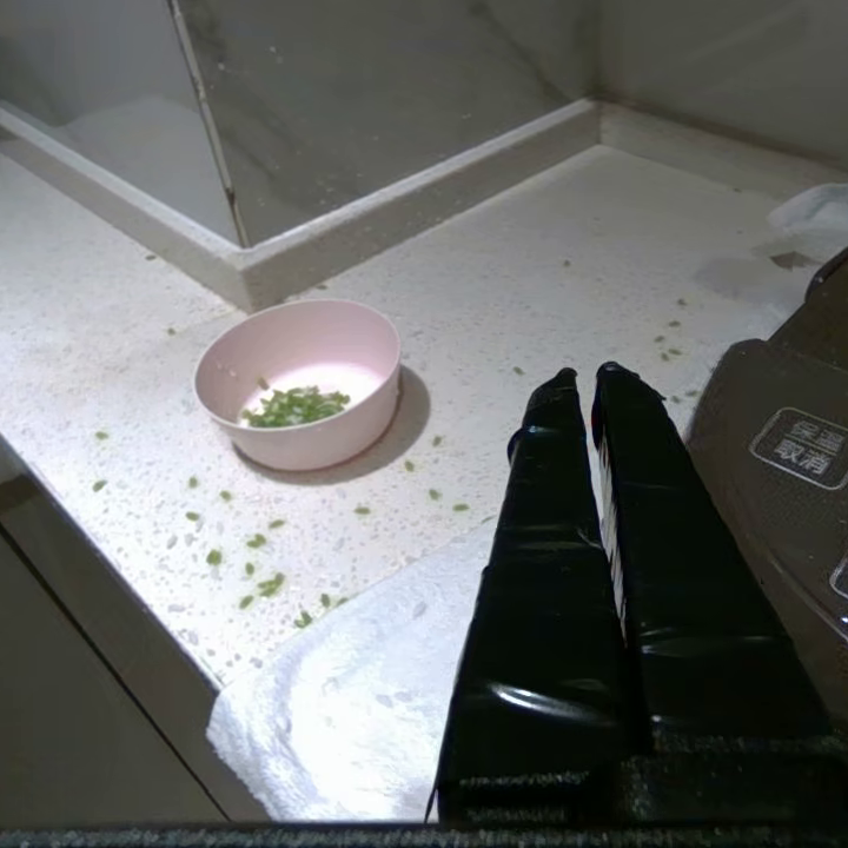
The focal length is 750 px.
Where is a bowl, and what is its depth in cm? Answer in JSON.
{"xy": [312, 343], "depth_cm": 48.0}
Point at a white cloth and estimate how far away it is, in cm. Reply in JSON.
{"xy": [328, 726], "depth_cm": 31.5}
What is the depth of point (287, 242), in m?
0.544
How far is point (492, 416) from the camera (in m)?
0.463
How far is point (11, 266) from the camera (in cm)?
59.8
